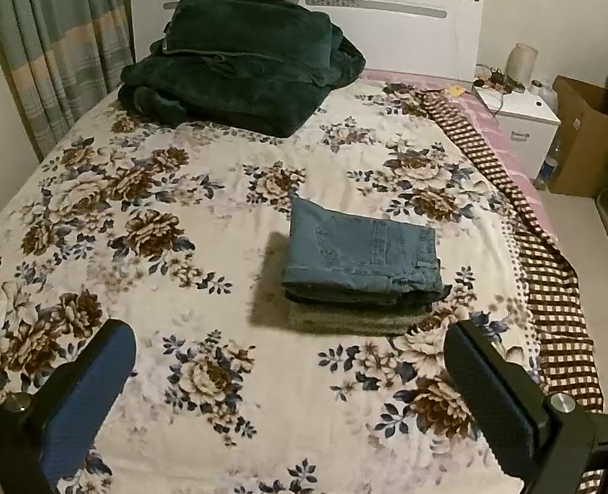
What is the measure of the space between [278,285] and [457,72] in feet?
4.840

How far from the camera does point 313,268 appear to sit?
678 mm

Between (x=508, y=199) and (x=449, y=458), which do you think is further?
(x=508, y=199)

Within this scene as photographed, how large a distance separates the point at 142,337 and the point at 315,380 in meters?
0.356

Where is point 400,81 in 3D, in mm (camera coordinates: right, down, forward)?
(449, -750, 1568)

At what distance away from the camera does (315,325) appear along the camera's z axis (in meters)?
0.733

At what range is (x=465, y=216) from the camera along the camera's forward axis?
3.083 feet

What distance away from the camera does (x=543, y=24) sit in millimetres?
1458

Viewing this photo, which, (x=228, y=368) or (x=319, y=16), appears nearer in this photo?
(x=228, y=368)

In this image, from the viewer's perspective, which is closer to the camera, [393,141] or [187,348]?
[187,348]

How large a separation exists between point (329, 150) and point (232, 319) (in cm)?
64.4

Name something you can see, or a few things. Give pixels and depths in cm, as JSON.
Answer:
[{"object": "floral bed", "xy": [187, 188], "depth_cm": 101.3}]

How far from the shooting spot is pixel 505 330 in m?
0.703

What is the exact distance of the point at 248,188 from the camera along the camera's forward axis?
1018 mm

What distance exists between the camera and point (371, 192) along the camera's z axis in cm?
101.4

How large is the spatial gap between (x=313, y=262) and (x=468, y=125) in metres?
0.950

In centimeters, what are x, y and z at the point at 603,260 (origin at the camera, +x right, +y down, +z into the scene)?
(176.2, 12.4, 170.7)

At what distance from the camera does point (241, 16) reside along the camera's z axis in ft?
4.169
